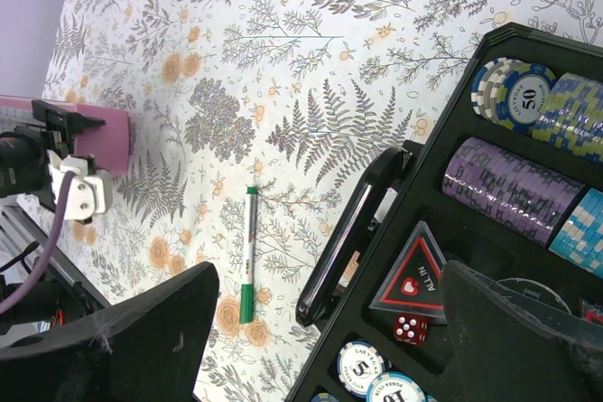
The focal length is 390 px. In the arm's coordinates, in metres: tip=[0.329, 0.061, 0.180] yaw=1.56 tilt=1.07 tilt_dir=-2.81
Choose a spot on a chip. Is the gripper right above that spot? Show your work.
Chip: at (397, 399)
Spot straight below the gripper: (433, 264)
Gap right in the image ≈ -0.026 m
Gap up in the image ≈ -0.089 m
Image right, in the arm's axes = (cos(yaw), sin(yaw)) = (cos(1.56), sin(1.56)) = (0.011, 1.000)
Image up, in the arm's axes = (-sin(yaw), cos(yaw)) = (-1.000, 0.011)
Move = gap right · image right + gap up · image up = -0.026 · (0.011, 1.000) + (-0.089) · (-1.000, 0.011) = (0.089, -0.027) m
Target = tip + move = (0.329, 0.061) + (0.089, -0.027) = (0.418, 0.034) m
Length of the move = √(0.089² + (-0.027)²) = 0.093 m
Lined up (within 0.02 m)? 0.093 ≥ 0.02, so no
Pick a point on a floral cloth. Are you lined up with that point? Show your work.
Floral cloth: at (269, 89)
Spot straight below the gripper: (433, 264)
Gap right in the image ≈ -0.183 m
Gap up in the image ≈ 0.181 m
Image right, in the arm's axes = (cos(yaw), sin(yaw)) = (cos(1.56), sin(1.56)) = (0.011, 1.000)
Image up, in the arm's axes = (-sin(yaw), cos(yaw)) = (-1.000, 0.011)
Move = gap right · image right + gap up · image up = -0.183 · (0.011, 1.000) + 0.181 · (-1.000, 0.011) = (-0.183, -0.181) m
Target = tip + move = (0.329, 0.061) + (-0.183, -0.181) = (0.146, -0.120) m
Length of the move = √((-0.183)² + (-0.181)²) = 0.257 m
Lined up (within 0.02 m)? 0.257 ≥ 0.02, so no
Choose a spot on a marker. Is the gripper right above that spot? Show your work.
Marker: at (248, 259)
Spot straight below the gripper: (433, 264)
Gap right in the image ≈ -0.206 m
Gap up in the image ≈ 0.005 m
Image right, in the arm's axes = (cos(yaw), sin(yaw)) = (cos(1.56), sin(1.56)) = (0.011, 1.000)
Image up, in the arm's axes = (-sin(yaw), cos(yaw)) = (-1.000, 0.011)
Move = gap right · image right + gap up · image up = -0.206 · (0.011, 1.000) + 0.005 · (-1.000, 0.011) = (-0.007, -0.206) m
Target = tip + move = (0.329, 0.061) + (-0.007, -0.206) = (0.322, -0.145) m
Length of the move = √((-0.007)² + (-0.206)²) = 0.206 m
Lined up (within 0.02 m)? 0.206 ≥ 0.02, so no
